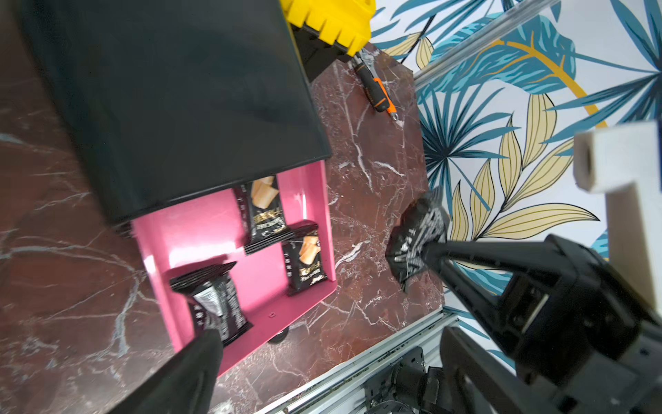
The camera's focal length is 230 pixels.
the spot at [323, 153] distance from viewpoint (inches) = 9.1
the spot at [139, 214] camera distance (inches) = 5.5
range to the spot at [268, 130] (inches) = 7.7
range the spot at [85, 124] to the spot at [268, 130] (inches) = 4.3
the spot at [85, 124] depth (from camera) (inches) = 5.2
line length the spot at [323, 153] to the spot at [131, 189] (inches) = 5.9
